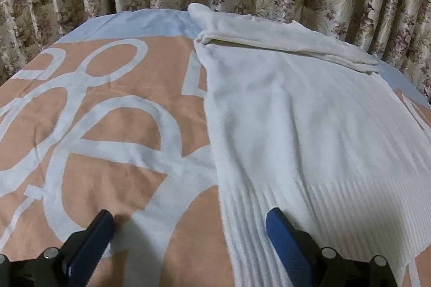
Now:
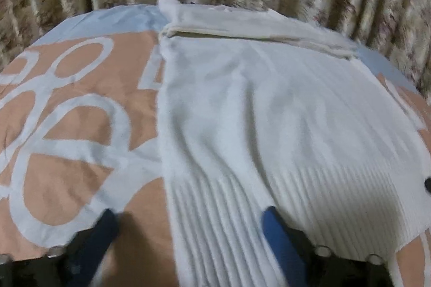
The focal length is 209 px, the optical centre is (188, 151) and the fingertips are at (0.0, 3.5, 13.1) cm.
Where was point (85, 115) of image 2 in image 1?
[129, 117]
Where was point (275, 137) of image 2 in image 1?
[317, 150]
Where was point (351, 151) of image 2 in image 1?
[380, 164]
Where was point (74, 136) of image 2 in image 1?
[119, 138]
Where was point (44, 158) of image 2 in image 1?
[85, 159]
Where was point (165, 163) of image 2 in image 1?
[220, 171]
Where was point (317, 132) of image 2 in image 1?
[351, 146]
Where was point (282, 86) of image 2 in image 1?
[318, 100]
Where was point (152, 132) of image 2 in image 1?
[205, 139]
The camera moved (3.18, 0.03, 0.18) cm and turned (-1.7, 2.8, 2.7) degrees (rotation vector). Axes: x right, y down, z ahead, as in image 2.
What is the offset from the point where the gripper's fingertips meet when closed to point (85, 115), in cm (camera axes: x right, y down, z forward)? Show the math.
Same point in image 1: (129, 117)
Lens distortion: too large to triangulate
Depth by eye ≈ 17.6 cm
Right of the camera ≈ -9.7 cm
Down from the camera ≈ -3.4 cm
From the fingertips = (right, down, depth) - fingertips = (-9.7, -3.4, 17.6) - (0.0, 3.5, 13.1) = (-9.7, -6.9, 4.5) cm
Between the fingers? no
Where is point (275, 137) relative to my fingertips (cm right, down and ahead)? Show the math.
Same point in image 1: (317, 150)
Lens distortion: too large to triangulate
Depth by eye ≈ 15.7 cm
Right of the camera ≈ 6.9 cm
Down from the camera ≈ -1.1 cm
From the fingertips = (right, down, depth) - fingertips = (6.9, -1.1, 15.7) - (0.0, 3.5, 13.1) = (6.9, -4.6, 2.6) cm
Between the fingers? no
